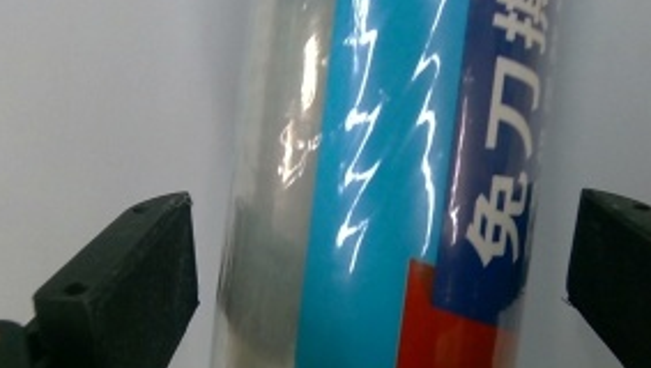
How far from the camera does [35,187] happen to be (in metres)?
0.151

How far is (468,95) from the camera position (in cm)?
7.7

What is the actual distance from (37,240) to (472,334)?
0.435 ft

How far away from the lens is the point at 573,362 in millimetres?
123

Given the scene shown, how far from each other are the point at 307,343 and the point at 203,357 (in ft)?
0.245

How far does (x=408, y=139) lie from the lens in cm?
7.7

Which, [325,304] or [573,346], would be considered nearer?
[325,304]

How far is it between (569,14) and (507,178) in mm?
68

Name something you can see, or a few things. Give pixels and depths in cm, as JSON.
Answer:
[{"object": "roll", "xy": [385, 134], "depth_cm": 7.7}]

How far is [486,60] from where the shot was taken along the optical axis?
77 millimetres

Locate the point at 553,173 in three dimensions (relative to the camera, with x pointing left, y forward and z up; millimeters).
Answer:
(-57, 124, 3)

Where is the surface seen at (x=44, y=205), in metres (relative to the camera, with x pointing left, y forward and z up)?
(0.085, 0.151, -0.007)

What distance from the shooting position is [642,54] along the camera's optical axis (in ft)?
0.395

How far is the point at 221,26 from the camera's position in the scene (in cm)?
14.0

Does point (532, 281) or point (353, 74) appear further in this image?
point (532, 281)

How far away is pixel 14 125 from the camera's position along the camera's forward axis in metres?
0.153

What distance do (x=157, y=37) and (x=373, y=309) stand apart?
107 mm
